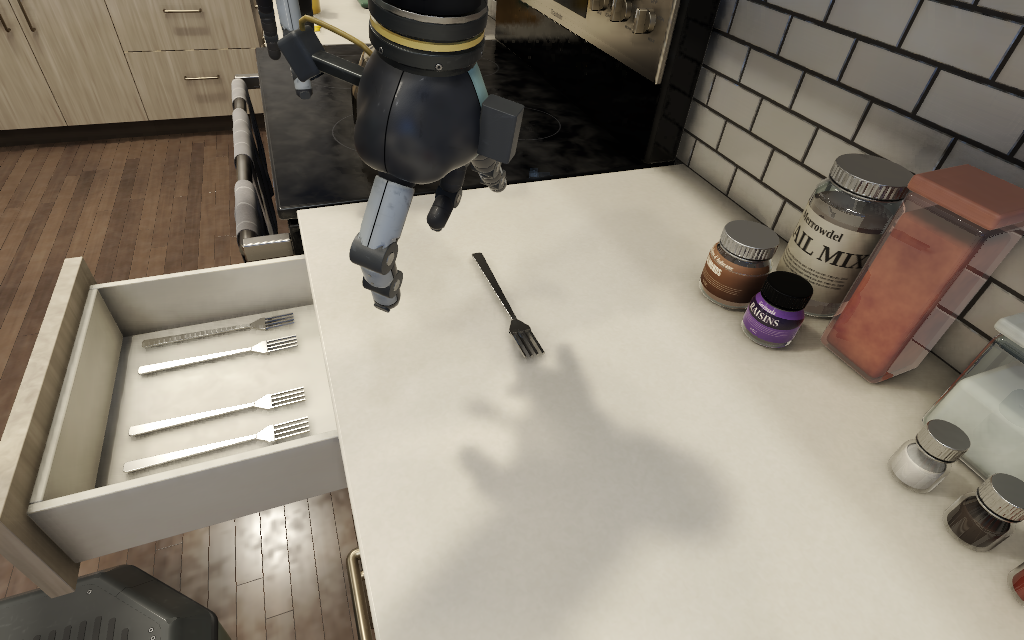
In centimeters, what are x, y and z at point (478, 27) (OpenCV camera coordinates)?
(-1.7, -14.4, 27.0)

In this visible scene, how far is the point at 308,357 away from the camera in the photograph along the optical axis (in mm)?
735

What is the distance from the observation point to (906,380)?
581 millimetres

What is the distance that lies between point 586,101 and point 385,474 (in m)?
0.87

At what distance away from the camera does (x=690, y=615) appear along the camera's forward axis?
0.39m

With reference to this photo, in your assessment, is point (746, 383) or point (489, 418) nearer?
point (489, 418)

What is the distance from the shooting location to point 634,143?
95.0 centimetres

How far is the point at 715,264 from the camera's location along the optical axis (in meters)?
0.63

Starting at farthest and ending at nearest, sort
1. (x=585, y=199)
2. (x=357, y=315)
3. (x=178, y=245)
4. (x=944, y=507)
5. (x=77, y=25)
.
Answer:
(x=77, y=25) → (x=178, y=245) → (x=585, y=199) → (x=357, y=315) → (x=944, y=507)

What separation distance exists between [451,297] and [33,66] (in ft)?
9.96

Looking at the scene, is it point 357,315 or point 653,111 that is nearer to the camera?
point 357,315

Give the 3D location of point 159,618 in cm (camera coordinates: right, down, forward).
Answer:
(-61.5, 52.1, 95.5)

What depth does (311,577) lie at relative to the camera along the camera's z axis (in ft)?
4.16

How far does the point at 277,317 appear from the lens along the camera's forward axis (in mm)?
785

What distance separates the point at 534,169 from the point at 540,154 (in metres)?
0.06

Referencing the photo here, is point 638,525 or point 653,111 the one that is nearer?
point 638,525

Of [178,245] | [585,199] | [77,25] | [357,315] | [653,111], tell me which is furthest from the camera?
[77,25]

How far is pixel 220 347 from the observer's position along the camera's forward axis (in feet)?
2.42

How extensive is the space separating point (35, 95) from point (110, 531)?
3035 mm

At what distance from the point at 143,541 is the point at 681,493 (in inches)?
20.35

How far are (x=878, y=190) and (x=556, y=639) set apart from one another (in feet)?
1.69

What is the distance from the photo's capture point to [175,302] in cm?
73.6

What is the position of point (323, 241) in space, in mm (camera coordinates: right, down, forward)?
(-240, -100, 698)
